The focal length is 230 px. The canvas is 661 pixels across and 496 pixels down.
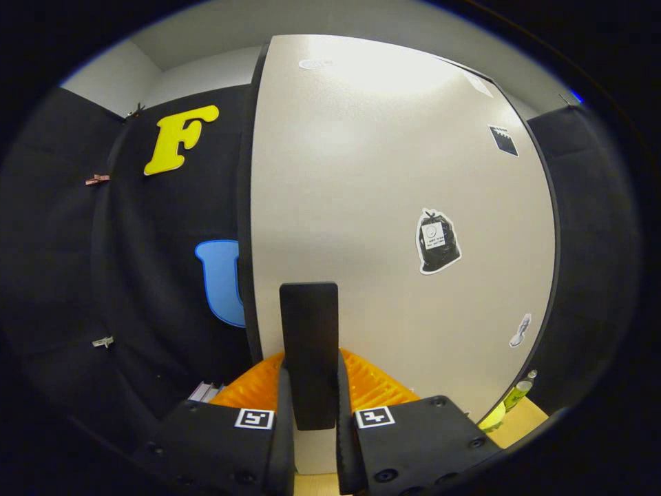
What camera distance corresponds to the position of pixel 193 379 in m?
0.535

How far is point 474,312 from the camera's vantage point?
0.565ft

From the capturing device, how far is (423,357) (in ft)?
0.550

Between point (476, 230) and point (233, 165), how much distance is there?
66.5cm

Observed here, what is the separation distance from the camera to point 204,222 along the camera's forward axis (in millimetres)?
590

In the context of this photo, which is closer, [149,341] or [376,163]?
[376,163]

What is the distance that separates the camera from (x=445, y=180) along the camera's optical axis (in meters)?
0.170

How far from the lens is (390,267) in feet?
0.541

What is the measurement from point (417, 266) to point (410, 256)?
0.012 metres

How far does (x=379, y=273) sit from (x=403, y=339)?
69 mm

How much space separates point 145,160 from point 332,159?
0.812m

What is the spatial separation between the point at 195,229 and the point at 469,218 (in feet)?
2.192

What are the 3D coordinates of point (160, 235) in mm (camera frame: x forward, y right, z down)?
(562, -528, -53)

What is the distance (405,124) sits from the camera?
168 millimetres

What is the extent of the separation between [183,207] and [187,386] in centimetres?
71.5

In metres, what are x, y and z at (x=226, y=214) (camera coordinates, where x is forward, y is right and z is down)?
(0.601, -0.299, -0.114)

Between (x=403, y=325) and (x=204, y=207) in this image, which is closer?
(x=403, y=325)

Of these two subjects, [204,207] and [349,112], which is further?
[204,207]

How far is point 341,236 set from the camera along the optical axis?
0.529ft

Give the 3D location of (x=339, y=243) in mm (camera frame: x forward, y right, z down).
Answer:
(161, 6, -4)

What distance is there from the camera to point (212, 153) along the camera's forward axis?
0.591 metres
